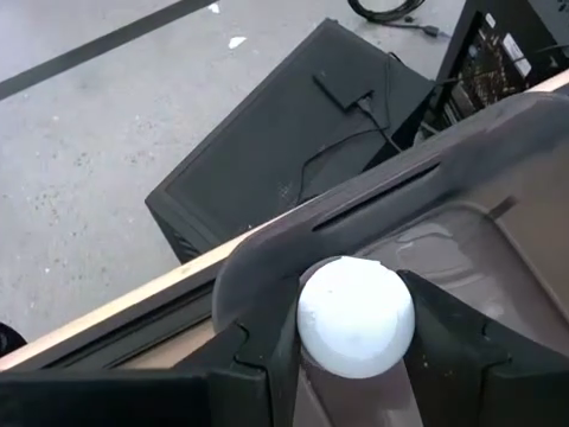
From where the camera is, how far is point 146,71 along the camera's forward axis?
1.325m

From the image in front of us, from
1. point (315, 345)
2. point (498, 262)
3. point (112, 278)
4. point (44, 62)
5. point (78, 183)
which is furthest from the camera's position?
point (44, 62)

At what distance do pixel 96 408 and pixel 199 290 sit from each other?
14.4cm

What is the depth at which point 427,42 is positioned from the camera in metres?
1.213

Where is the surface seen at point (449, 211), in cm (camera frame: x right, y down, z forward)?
(8.3, -0.1, 18.8)

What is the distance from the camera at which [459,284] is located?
179 millimetres

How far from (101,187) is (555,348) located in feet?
4.136

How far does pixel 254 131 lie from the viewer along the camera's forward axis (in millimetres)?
652

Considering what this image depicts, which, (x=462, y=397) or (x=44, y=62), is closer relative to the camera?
(x=462, y=397)

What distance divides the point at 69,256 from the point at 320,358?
4.102 ft

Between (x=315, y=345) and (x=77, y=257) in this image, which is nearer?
(x=315, y=345)

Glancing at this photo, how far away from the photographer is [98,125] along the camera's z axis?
50.63 inches

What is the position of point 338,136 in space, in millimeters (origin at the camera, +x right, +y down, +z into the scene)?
(90, -127, 636)

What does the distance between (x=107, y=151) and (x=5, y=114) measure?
41.2 centimetres

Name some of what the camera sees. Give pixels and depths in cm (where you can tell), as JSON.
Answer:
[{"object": "white cap", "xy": [355, 314], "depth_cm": 8.6}, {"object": "grey bin", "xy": [496, 178]}]

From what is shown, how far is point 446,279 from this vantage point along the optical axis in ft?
0.592

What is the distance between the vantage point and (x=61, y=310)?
43.77 inches

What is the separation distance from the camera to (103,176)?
1227 millimetres
